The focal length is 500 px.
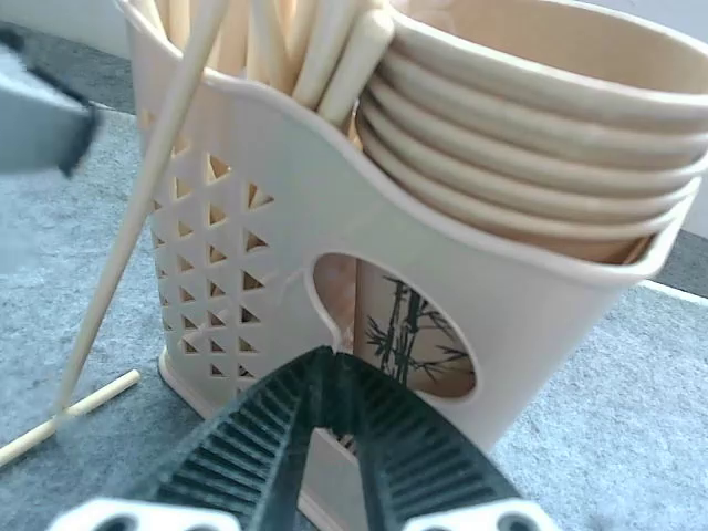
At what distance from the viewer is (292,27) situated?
0.101m

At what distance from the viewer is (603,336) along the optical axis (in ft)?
1.032

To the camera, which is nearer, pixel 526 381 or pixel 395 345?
pixel 526 381

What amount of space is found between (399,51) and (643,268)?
0.054m

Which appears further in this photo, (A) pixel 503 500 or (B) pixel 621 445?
(B) pixel 621 445

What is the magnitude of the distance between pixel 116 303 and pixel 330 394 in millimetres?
187

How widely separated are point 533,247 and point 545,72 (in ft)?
0.093

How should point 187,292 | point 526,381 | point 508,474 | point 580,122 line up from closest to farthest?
1. point 580,122
2. point 526,381
3. point 187,292
4. point 508,474

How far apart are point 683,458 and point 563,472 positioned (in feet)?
0.246

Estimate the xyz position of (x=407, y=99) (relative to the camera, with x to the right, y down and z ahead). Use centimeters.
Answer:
(0.7, -2.9, 8.6)

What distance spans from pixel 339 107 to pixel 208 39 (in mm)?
34

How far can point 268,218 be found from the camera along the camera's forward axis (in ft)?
0.414

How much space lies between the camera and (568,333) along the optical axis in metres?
0.094

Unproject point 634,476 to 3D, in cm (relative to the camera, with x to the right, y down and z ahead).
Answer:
(13.0, 10.2, 24.2)

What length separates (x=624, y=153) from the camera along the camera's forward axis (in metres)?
0.076

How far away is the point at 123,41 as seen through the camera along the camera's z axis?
0.453 meters

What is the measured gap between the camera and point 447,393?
0.123 metres

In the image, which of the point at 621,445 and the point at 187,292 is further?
the point at 621,445

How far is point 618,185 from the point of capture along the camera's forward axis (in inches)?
3.10

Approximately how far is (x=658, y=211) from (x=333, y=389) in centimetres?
7.1

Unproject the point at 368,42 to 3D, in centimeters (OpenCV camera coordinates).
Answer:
(0.1, -3.7, 8.3)

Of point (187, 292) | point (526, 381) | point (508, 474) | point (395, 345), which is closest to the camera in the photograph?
point (526, 381)

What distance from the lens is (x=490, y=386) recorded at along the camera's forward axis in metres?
0.108
